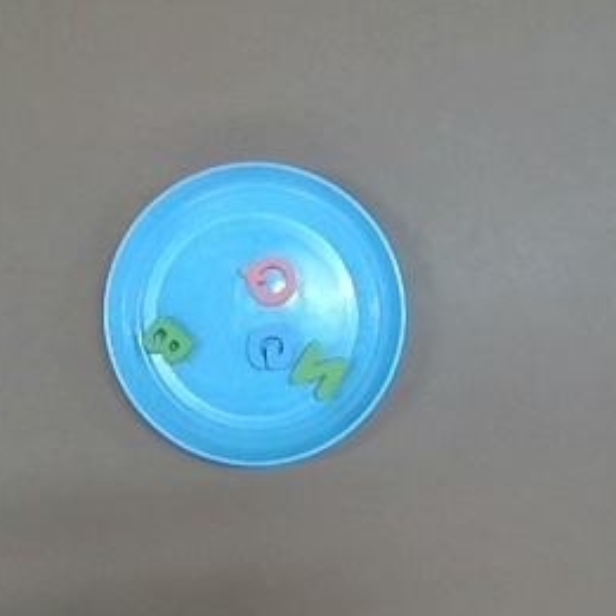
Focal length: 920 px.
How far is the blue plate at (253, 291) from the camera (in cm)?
60.3
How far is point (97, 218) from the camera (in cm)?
62.1
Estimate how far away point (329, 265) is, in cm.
61.1
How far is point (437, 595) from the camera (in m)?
0.628
